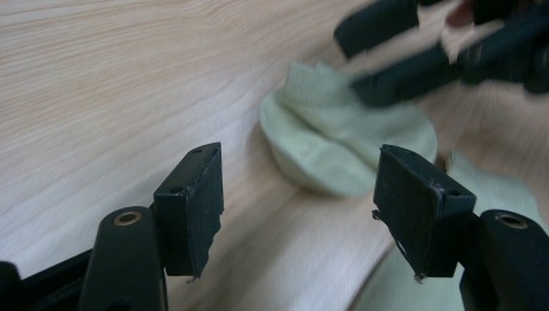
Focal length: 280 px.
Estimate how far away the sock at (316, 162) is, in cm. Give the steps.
Physical span ~ 6.7 cm
Edge pixels: (260, 114), (356, 195)
Span in the image = sqrt((356 - 260)**2 + (195 - 114)**2) = 126 px
Distance = focal length * physical span / span in the image = 280 * 6.7 / 126 = 14.9 cm
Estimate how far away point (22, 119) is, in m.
0.117
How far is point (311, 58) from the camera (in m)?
0.188
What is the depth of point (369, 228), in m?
0.144
